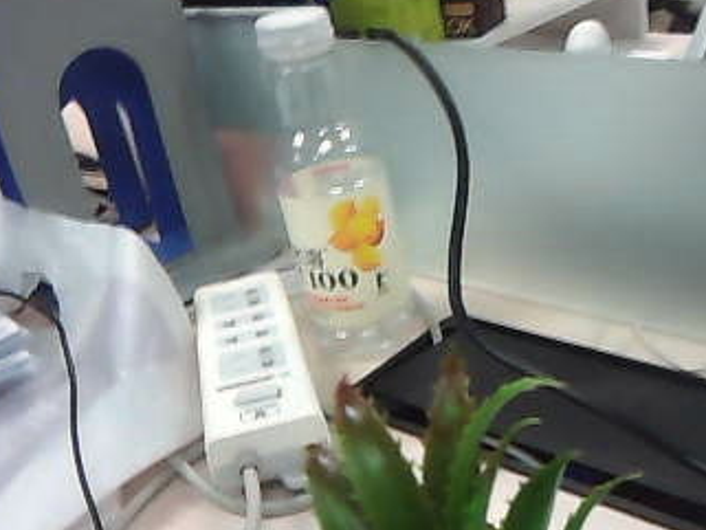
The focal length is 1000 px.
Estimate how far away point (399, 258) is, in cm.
60.1
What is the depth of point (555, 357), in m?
0.573
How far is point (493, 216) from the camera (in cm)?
63.7
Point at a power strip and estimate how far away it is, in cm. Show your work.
Pixel: (260, 405)
Opposite edges: (200, 388), (312, 378)
Size in pixels = √((312 − 200)² + (388 − 378)²) = 112 px
Actual size ≈ 5.8 cm
Depth = focal length × actual size ÷ size in pixels = 1000 × 5.8 ÷ 112 = 51.8 cm
